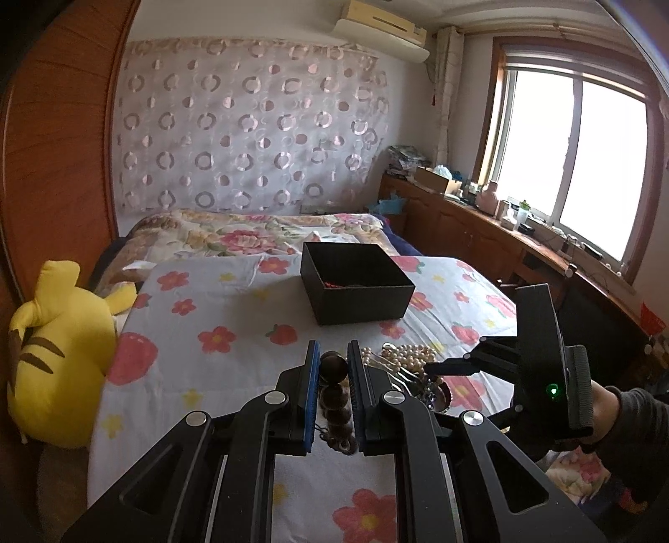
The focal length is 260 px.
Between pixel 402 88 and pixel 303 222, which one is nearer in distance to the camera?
pixel 303 222

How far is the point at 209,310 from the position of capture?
0.306 meters

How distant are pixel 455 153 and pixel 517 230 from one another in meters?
0.973

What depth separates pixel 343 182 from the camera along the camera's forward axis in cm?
214.8

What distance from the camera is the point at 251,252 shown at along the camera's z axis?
101.9 centimetres

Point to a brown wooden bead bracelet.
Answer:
(335, 391)

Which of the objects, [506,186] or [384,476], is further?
[506,186]

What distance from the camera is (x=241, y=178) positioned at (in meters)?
1.837

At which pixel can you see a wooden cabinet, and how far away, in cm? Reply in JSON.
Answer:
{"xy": [481, 234], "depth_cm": 140.3}

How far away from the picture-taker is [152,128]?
130.3 cm

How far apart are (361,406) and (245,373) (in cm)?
20.0

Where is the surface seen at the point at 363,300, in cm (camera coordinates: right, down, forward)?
(3.6, 2.0, 31.6)

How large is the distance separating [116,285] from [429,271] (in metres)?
0.793

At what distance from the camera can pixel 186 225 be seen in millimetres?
1064

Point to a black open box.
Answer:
(356, 282)

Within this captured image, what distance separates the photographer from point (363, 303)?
0.318m

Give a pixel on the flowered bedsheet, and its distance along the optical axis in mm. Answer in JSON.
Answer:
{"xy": [234, 309], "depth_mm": 318}

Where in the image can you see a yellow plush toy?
(54, 359)

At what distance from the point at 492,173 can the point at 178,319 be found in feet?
7.620

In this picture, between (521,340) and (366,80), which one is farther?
(366,80)

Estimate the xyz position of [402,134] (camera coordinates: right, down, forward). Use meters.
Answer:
(0.646, -1.417, 2.081)

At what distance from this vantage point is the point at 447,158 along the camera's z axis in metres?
1.945
